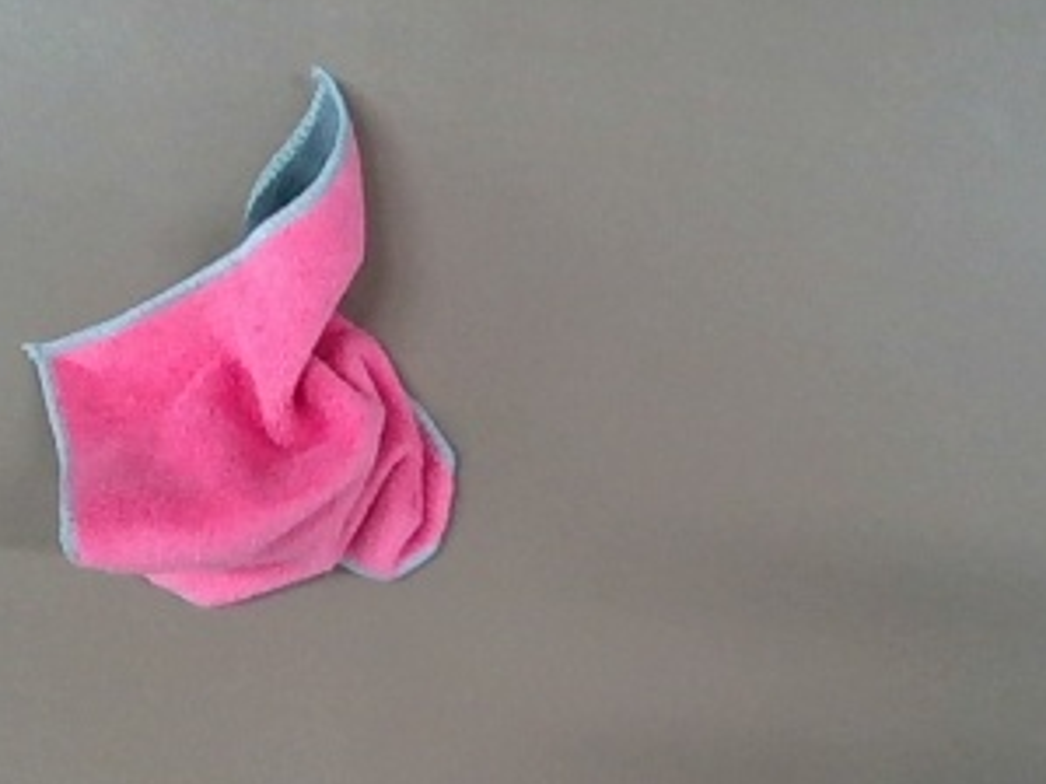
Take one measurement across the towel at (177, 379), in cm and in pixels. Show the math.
Physical size ≈ 12.6 cm
Edge pixels: (49, 419), (354, 325)
Size in pixels = √((354 − 49)² + (419 − 325)²) = 319 px
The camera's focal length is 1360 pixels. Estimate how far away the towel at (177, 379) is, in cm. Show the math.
Depth = focal length × physical size ÷ size in pixels = 1360 × 12.6 ÷ 319 = 53.7 cm
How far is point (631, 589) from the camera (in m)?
0.562
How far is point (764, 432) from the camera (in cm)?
54.5
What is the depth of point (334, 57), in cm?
51.3
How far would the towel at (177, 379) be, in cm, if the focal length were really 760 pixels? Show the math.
Depth = focal length × physical size ÷ size in pixels = 760 × 12.6 ÷ 319 = 30.0 cm
